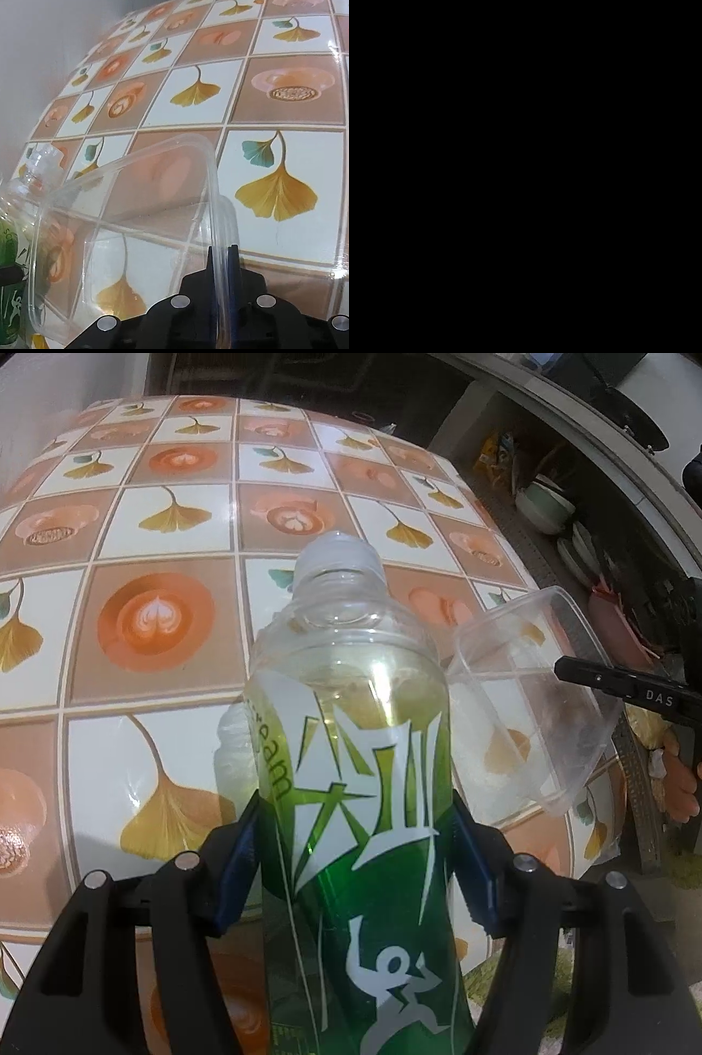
(1) How far is point (x=348, y=94) from where the picture was taken, in centimeters?
Solution: 14.8 centimeters
(2) So which is further, point (x=138, y=244) or point (x=86, y=49)?
Solution: point (x=86, y=49)
(3) Checking: how far is point (x=166, y=83) from my camera right now, in centimeters?
Solution: 27.0 centimeters
(4) Depth estimate for point (x=74, y=29), please. Report lengths in centimeters.
Solution: 52.8 centimeters
(5) What distance is there between point (x=74, y=29) and point (x=348, y=94), in centimeters?
Solution: 65.5 centimeters
